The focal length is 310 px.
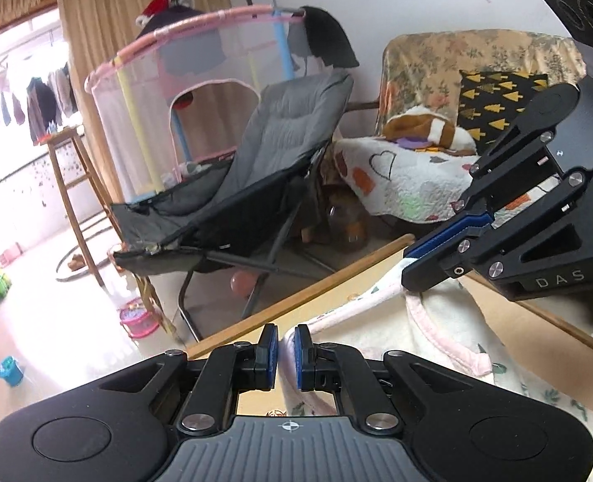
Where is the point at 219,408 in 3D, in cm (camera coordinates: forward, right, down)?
(6.0, -1.7, 3.7)

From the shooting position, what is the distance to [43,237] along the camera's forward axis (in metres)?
2.893

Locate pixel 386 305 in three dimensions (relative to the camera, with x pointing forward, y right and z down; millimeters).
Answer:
(178, 54, 38)

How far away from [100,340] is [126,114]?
3.354 feet

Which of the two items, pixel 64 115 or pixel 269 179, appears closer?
pixel 269 179

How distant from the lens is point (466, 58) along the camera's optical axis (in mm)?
1037

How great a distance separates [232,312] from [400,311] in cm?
100.8

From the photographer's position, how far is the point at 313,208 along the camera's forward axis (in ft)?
4.637

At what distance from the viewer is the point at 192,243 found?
0.682 m

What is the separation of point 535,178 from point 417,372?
0.127 metres

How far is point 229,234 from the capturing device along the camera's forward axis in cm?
73.0

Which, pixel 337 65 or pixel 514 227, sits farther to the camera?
pixel 337 65

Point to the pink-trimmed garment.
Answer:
(445,335)

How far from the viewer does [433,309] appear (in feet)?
0.554

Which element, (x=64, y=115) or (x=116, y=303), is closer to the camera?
(x=116, y=303)

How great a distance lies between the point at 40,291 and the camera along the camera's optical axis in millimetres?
1731

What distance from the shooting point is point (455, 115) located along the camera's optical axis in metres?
1.128

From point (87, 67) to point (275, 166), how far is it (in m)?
2.084
